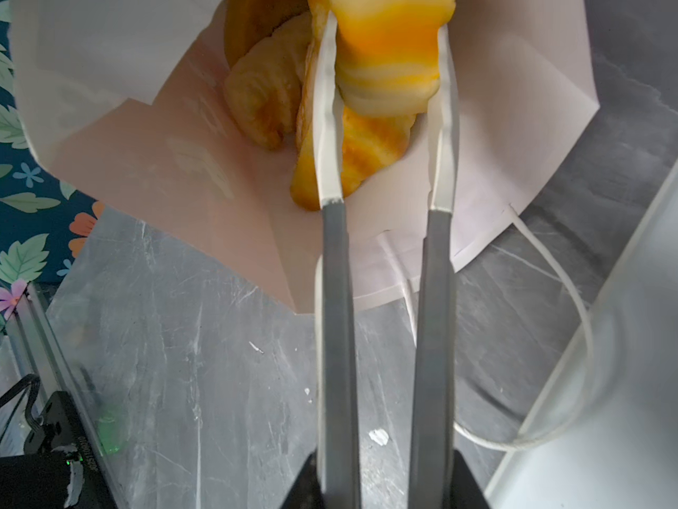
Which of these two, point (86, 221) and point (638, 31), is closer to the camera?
point (638, 31)

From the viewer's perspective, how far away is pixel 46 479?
335mm

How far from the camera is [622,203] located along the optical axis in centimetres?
17.6

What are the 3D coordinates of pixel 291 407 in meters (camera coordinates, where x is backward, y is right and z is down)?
(-0.260, -0.032, 0.104)

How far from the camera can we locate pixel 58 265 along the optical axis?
59.2cm

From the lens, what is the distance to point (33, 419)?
40.8 cm

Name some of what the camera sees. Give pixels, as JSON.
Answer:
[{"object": "cord handle", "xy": [587, 330]}]

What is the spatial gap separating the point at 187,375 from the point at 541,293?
11.75 inches

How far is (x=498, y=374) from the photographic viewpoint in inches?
7.36

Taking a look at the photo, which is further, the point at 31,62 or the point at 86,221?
the point at 86,221

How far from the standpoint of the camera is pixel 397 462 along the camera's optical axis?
205 mm

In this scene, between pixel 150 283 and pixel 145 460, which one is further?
pixel 150 283

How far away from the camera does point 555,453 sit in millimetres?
160

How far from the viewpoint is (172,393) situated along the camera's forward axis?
33.7cm

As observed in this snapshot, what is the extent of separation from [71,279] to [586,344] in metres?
0.586

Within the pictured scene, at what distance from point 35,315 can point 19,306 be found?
0.192ft

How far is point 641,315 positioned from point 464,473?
5.86 inches

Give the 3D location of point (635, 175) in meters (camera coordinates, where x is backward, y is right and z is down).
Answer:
(-0.176, 0.162, -0.040)
